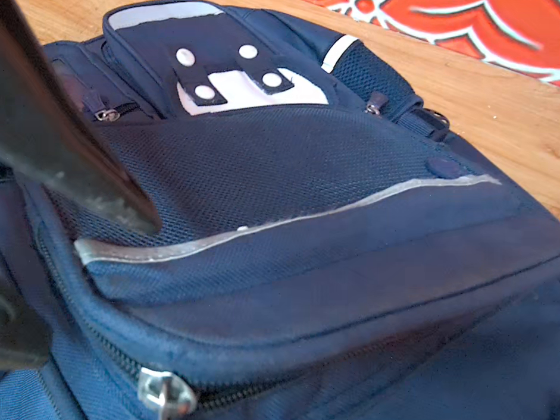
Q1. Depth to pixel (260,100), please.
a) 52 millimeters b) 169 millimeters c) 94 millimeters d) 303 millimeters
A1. d

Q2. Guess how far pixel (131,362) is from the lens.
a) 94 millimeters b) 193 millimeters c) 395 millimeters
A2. a

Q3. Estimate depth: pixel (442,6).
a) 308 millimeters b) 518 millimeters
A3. b

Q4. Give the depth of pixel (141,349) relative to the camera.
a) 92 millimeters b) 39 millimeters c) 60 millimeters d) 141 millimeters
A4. a

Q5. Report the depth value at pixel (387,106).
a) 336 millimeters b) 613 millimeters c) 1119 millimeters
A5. a

